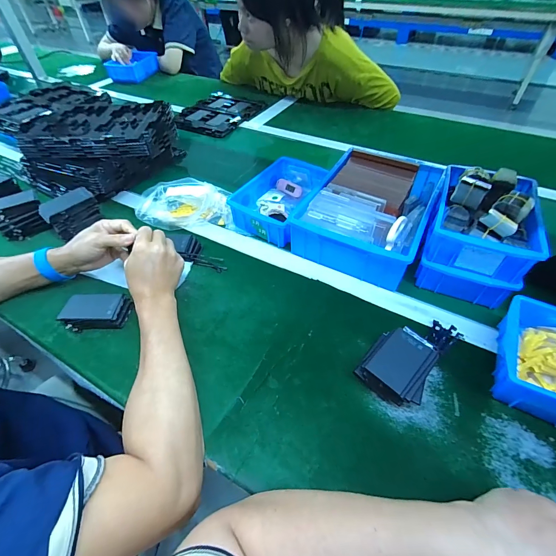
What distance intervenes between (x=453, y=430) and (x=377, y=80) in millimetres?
991

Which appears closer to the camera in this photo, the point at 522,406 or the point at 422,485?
the point at 422,485

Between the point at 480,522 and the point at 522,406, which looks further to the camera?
the point at 522,406

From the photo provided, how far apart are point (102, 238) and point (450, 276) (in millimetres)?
532

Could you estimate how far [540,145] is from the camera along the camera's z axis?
3.071 ft

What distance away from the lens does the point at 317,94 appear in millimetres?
1033

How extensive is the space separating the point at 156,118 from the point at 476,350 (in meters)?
0.771

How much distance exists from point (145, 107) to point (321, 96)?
0.590 meters

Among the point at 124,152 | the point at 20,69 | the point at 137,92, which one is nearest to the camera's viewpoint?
the point at 124,152

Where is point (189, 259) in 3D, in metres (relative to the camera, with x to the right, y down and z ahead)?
(-0.158, -0.032, 0.546)

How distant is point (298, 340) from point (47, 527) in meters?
0.306

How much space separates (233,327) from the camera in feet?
1.503

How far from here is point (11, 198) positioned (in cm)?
58.3

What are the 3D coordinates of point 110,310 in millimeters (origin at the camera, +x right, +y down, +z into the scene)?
(-248, 48, 453)

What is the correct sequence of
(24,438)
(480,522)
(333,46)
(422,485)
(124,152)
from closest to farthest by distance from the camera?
(480,522), (422,485), (24,438), (124,152), (333,46)

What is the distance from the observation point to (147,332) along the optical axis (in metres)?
0.382

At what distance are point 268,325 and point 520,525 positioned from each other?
1.054 ft

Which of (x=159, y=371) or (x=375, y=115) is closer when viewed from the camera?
(x=159, y=371)

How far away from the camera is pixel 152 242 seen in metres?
0.424

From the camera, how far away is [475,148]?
1194 mm

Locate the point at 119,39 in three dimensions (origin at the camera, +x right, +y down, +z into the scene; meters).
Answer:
(-0.745, -1.123, 1.422)

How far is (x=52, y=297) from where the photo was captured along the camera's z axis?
0.507 meters

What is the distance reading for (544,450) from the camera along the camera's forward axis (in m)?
0.348
